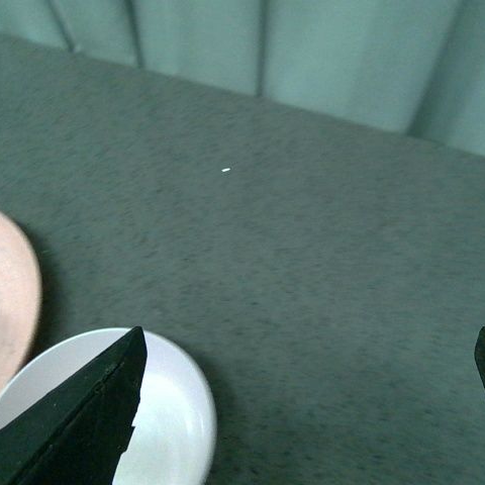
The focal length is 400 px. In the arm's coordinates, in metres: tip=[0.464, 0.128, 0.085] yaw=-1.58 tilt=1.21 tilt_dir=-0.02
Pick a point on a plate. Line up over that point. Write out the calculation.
Plate: at (172, 445)
Spot straight below the gripper: (271, 474)
Gap right in the image ~ -0.060 m
Gap up in the image ~ 0.014 m
Image right, in the arm's axes = (cos(yaw), sin(yaw)) = (cos(-1.58), sin(-1.58)) = (-0.009, -1.000)
Image up, in the arm's axes = (-sin(yaw), cos(yaw)) = (1.000, -0.009)
Move = gap right * image right + gap up * image up = -0.060 * (-0.009, -1.000) + 0.014 * (1.000, -0.009) = (0.015, 0.060) m
Target = tip + move = (0.464, 0.128) + (0.015, 0.060) = (0.479, 0.188) m
Distance to move = sqrt(0.015**2 + 0.060**2) = 0.062 m
Lined up before the move (within 0.02 m)? 0.062 >= 0.02, so no
